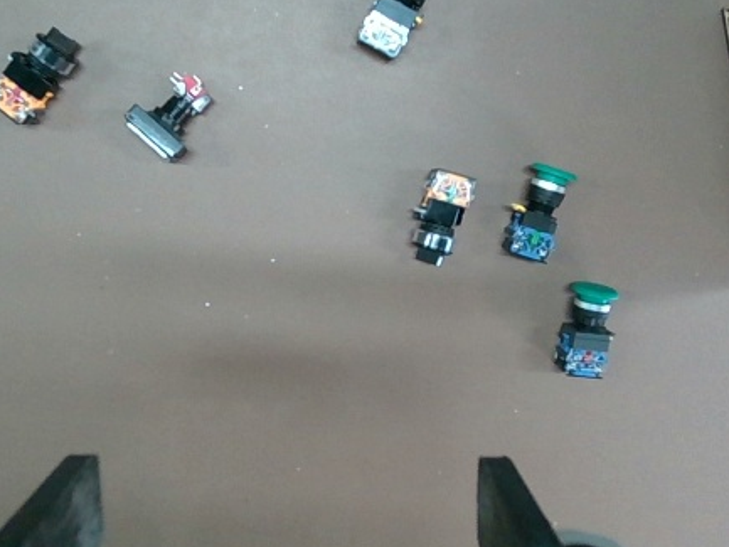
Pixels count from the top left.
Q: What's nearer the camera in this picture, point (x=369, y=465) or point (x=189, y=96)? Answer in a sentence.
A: The closer one is point (x=189, y=96).
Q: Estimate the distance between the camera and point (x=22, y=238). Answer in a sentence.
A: The camera is 52.2 centimetres from point (x=22, y=238).
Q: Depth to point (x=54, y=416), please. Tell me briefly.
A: 55.4 centimetres from the camera.
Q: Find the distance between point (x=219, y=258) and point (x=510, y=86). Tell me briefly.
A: About 28.2 centimetres, straight-line.
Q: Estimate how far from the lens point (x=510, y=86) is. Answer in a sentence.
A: The depth is 54.1 centimetres.
